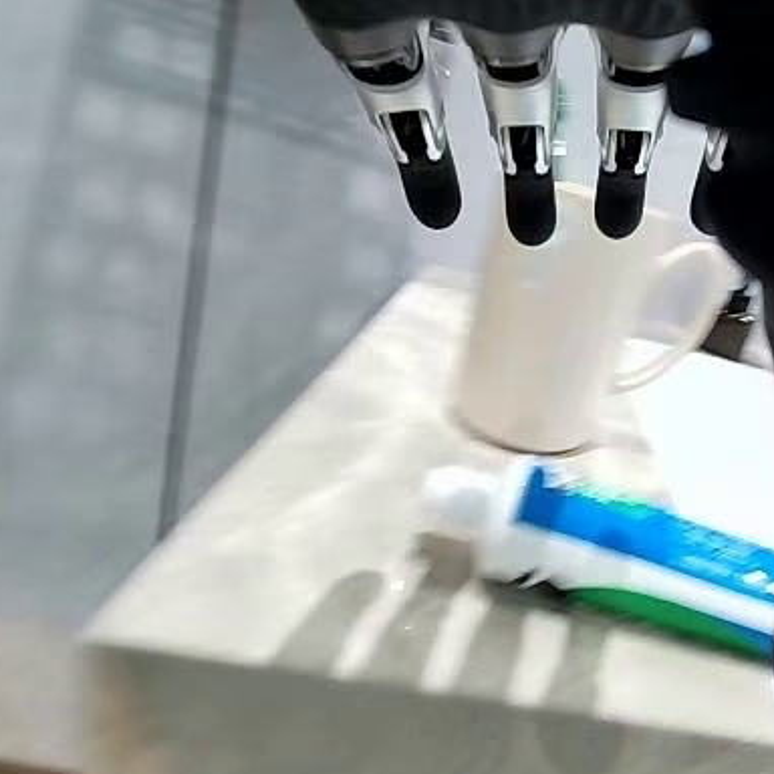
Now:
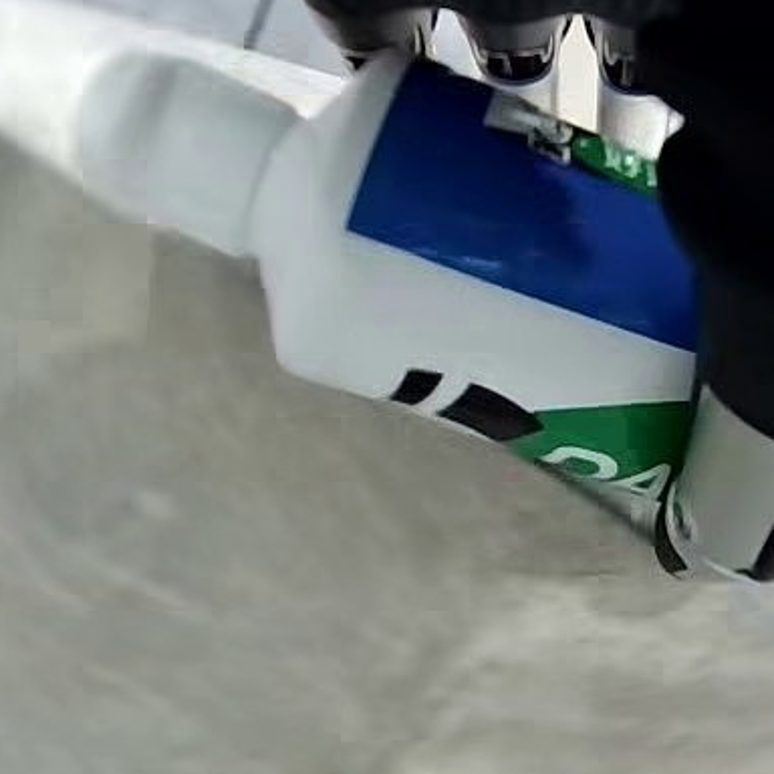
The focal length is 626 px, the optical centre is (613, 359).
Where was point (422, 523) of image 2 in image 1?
out of view
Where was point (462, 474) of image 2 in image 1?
[626, 741]
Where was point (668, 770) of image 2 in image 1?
out of view
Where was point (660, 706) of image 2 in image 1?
out of view
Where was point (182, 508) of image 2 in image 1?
out of view
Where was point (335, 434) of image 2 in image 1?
[548, 750]
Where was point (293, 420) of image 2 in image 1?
[522, 753]
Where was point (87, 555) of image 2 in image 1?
out of view
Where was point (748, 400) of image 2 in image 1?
on the gripper
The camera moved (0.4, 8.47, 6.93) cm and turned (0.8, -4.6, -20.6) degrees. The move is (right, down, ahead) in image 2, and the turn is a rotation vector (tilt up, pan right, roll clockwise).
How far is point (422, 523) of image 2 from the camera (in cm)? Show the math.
Match in image 1: out of view, so can't triangulate
Depth ≈ 10.4 cm
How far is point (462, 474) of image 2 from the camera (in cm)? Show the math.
Match in image 1: (626, 741)
Lens distortion: small
With the camera's turn undone = (626, 741) rotated by (-0.8, 4.6, 20.6) degrees = (538, 740)
Parallax in y = 740 - 474 = 266 px
Pixels from centre = 740 - 359 = 381 px
Depth = (focal length · move down - pixels from centre · move ahead) / parallax = (626 · 8.47 - 381 · 6.93) / 266 = (5302.22 - 2640.33) / 266 = 2661.89 / 266 = 10.0 cm
